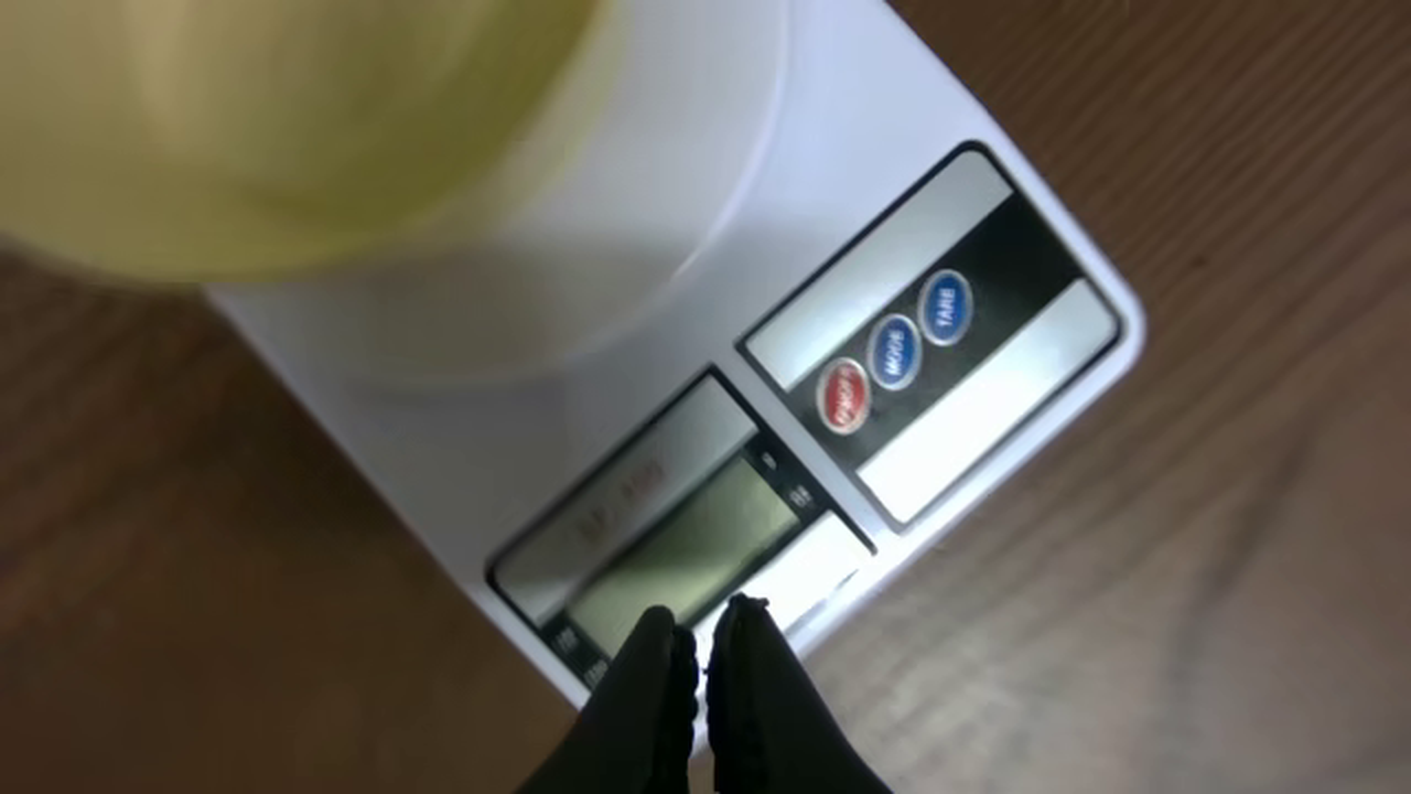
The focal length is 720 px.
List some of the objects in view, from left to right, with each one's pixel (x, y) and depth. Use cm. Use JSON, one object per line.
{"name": "yellow bowl", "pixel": [142, 140], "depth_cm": 12.4}
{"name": "white digital kitchen scale", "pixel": [896, 312], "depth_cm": 15.2}

